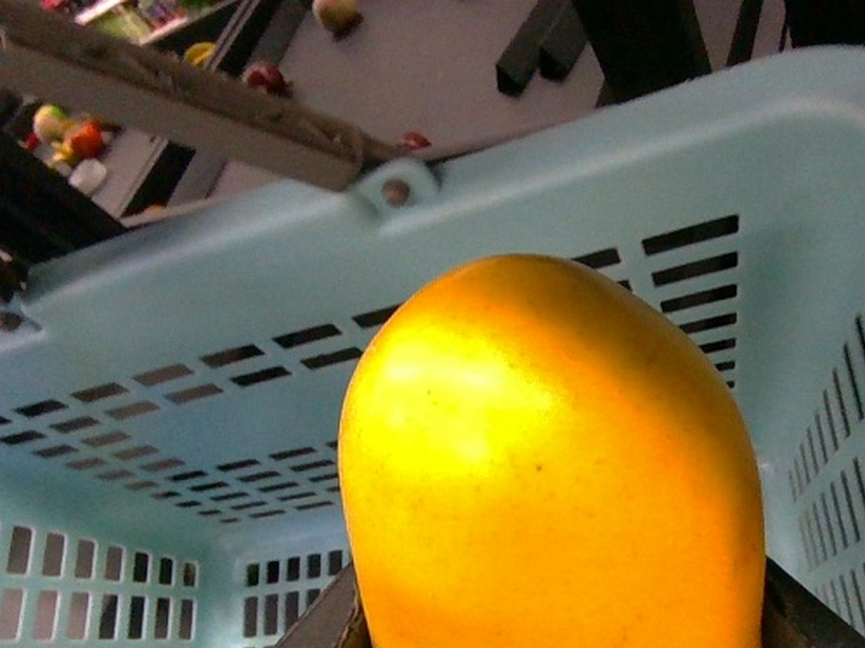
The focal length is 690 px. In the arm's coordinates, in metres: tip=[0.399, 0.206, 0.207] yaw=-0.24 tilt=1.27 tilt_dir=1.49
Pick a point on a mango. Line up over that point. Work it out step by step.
Mango: pixel (552, 574)
Where the gripper would land: (562, 578)
Error right in the image ≈ 0.010 m
Error up in the image ≈ -0.015 m
Image right, in the arm's axes = (cos(yaw), sin(yaw)) = (cos(-0.24), sin(-0.24)) = (0.971, -0.238)
Image up, in the arm's axes = (-sin(yaw), cos(yaw)) = (0.238, 0.971)
Move = error right × image right + error up × image up = 0.010 × (0.971, -0.238) + (-0.015) × (0.238, 0.971) = (0.006, -0.017) m
Goal = tip + move = (0.399, 0.206) + (0.006, -0.017) = (0.405, 0.189) m
Distance to move = √(0.006² + (-0.017)²) = 0.018 m
Lined up to begin with (within 0.02 m)? 0.018 < 0.02, so yes
